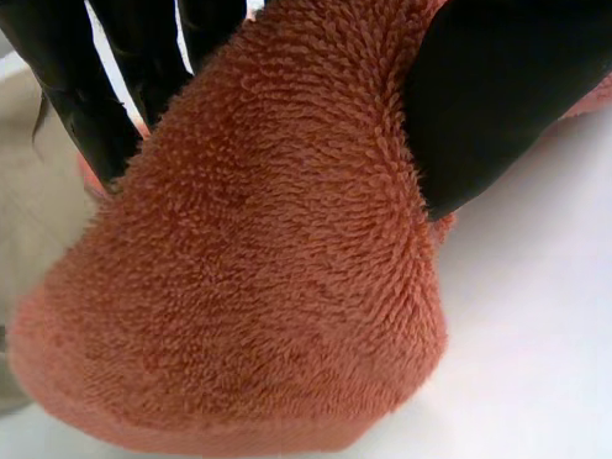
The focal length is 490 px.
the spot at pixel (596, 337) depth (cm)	19.0
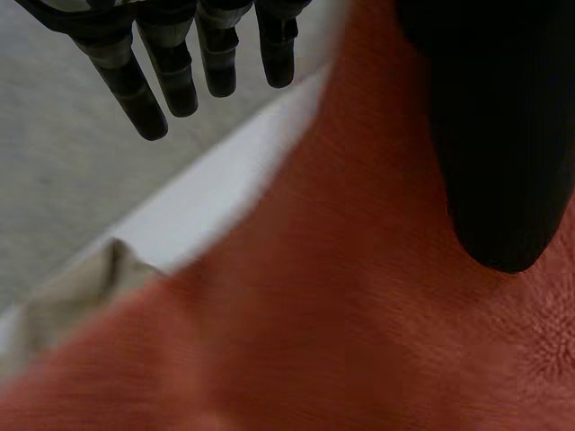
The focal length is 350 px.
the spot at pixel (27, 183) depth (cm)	44.7
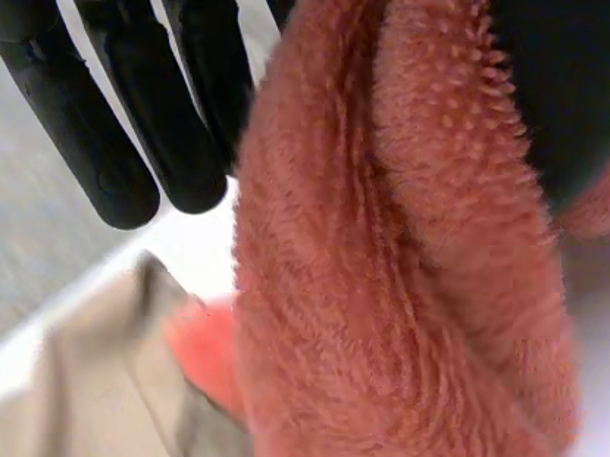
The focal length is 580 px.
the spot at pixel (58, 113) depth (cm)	11.3
